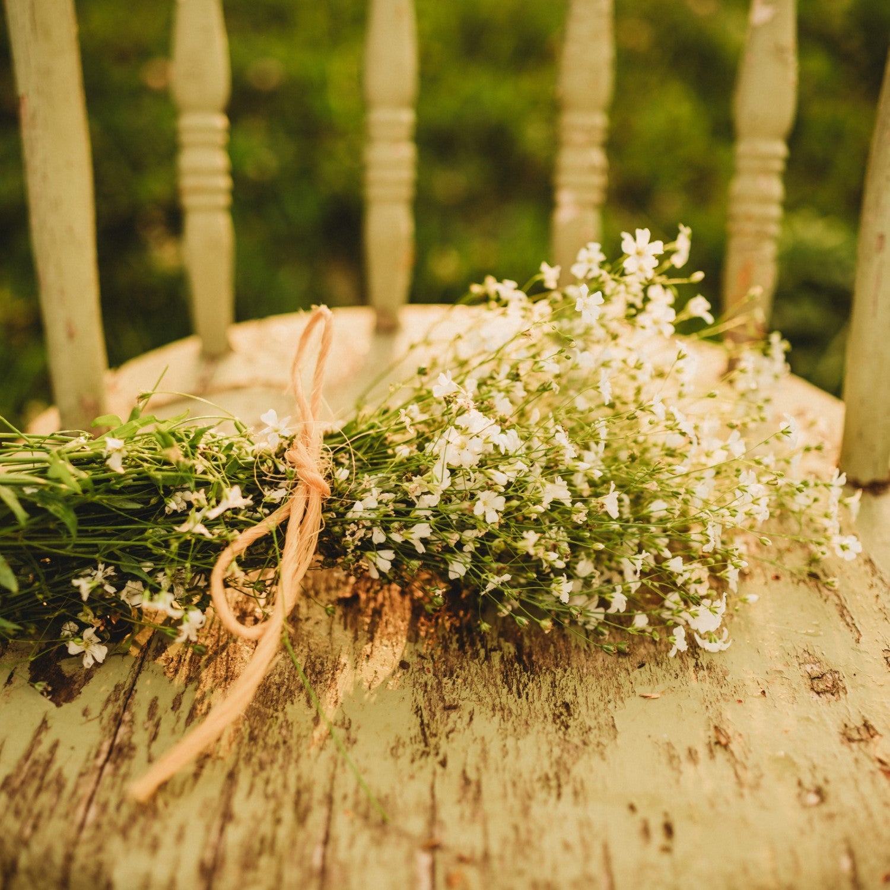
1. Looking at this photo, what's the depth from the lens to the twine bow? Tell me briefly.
Estimated at 34.9 cm.
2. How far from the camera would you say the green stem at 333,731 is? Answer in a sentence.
Its depth is about 33.9 cm.
